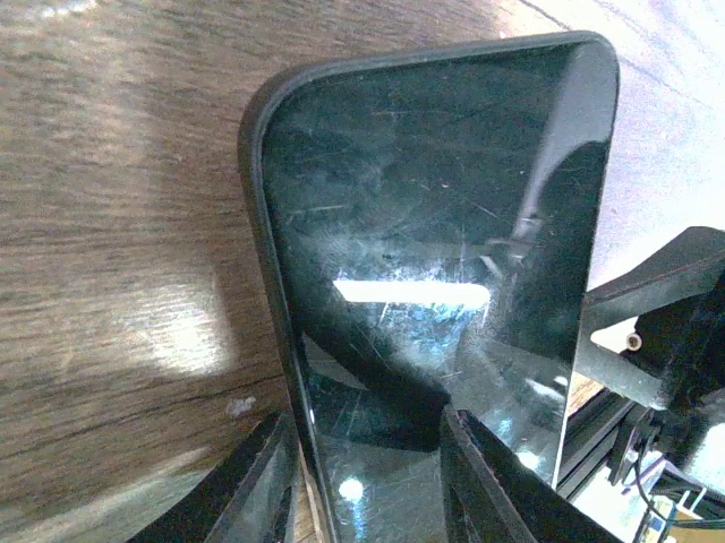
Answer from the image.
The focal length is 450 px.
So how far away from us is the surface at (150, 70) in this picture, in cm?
About 5.9 centimetres

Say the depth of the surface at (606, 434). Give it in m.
About 0.345 metres

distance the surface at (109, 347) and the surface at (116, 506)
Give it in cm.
About 3.0 centimetres

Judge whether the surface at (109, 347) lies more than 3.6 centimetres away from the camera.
Yes

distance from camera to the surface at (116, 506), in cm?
About 7.5 centimetres

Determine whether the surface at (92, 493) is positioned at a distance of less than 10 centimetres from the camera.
Yes

